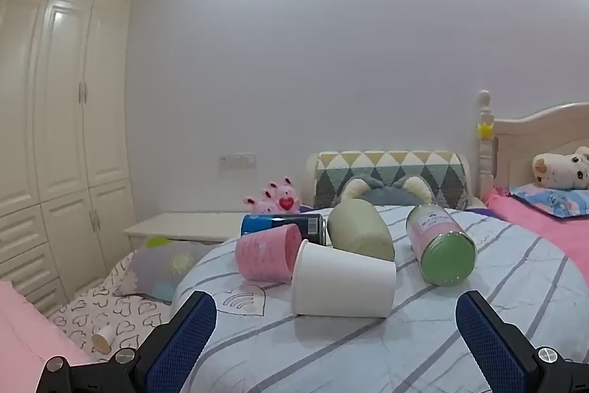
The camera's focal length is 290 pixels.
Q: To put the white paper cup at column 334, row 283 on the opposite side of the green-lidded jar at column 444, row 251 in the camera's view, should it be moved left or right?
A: right
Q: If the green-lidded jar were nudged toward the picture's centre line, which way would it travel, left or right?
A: left
